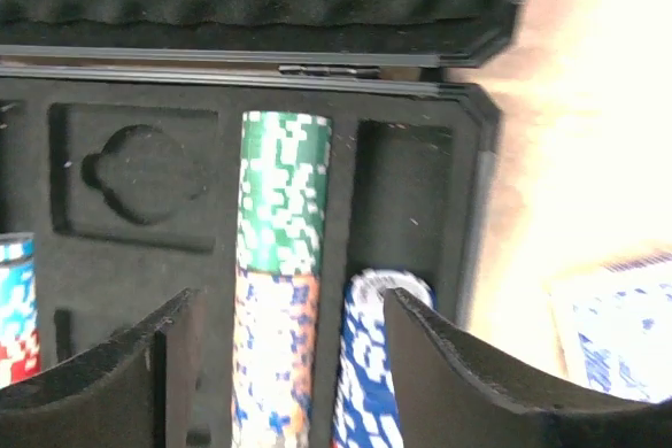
* **sideways move to the lid at (345, 14):** Right 2 cm.
* **tool tip to the lid at (345, 14) along axis:** 13 cm.
